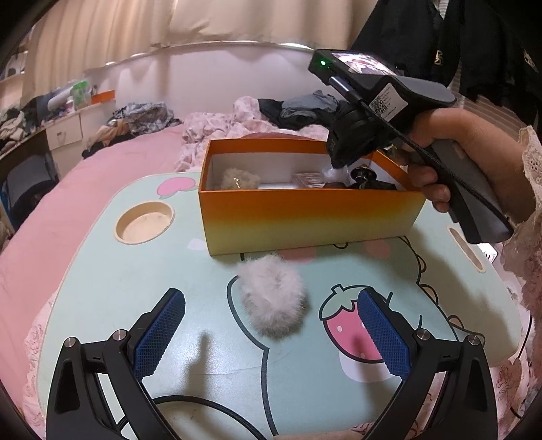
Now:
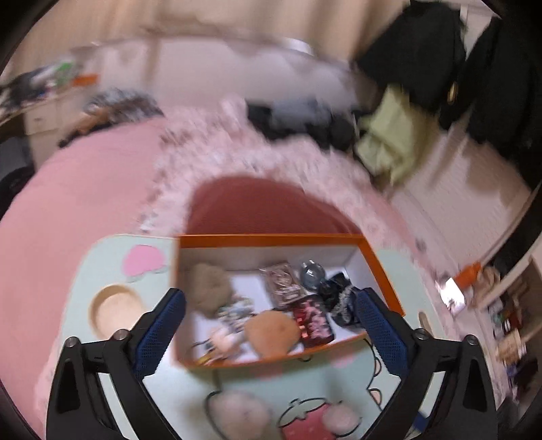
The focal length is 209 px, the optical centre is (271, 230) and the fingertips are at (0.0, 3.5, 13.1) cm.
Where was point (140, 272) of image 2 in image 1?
[172, 192]
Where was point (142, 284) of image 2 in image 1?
[173, 199]
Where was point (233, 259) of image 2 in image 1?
[262, 169]
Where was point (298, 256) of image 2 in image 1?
[327, 166]
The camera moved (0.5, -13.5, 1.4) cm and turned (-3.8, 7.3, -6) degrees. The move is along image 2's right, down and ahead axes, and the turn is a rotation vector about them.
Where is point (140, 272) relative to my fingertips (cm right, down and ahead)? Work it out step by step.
Same point in image 1: (172, 192)
Lens distortion: too large to triangulate
Estimated depth ≈ 22.1 cm
Right of the camera ≈ -16.3 cm
Down from the camera ≈ 5.3 cm
Offset = (right, down, depth) - fingertips = (-16.3, 5.3, 22.1) - (0.0, 3.5, 13.1) = (-16.3, 1.8, 9.0) cm
Would the fingertips close on that exact spot? no
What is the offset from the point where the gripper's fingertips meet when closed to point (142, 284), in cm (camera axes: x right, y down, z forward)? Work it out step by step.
Same point in image 1: (173, 199)
Lens distortion: too large to triangulate
Estimated depth ≈ 21.1 cm
Right of the camera ≈ -15.5 cm
Down from the camera ≈ 6.5 cm
Offset = (right, down, depth) - fingertips = (-15.5, 6.5, 21.1) - (0.0, 3.5, 13.1) = (-15.5, 3.0, 8.0) cm
Would the fingertips close on that exact spot? no
